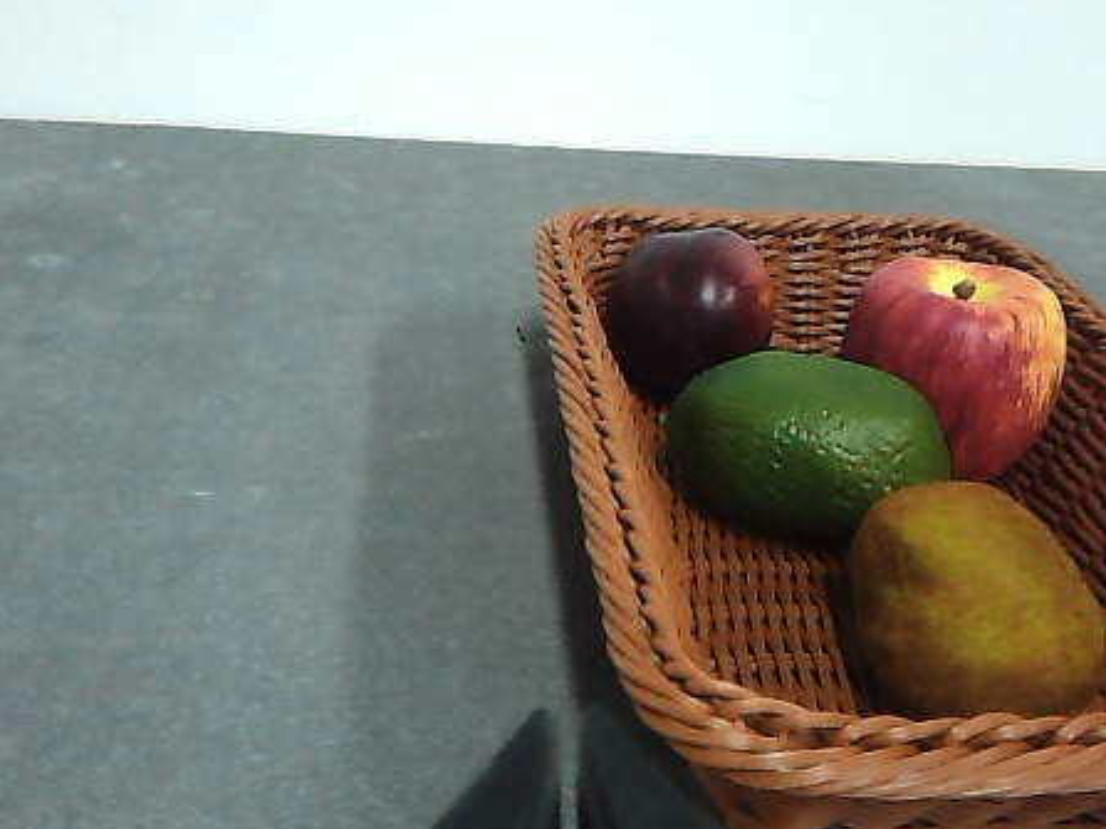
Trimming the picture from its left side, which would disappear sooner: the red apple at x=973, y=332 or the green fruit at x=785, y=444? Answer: the green fruit
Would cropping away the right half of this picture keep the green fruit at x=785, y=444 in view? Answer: no
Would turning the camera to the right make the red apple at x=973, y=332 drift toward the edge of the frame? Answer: no
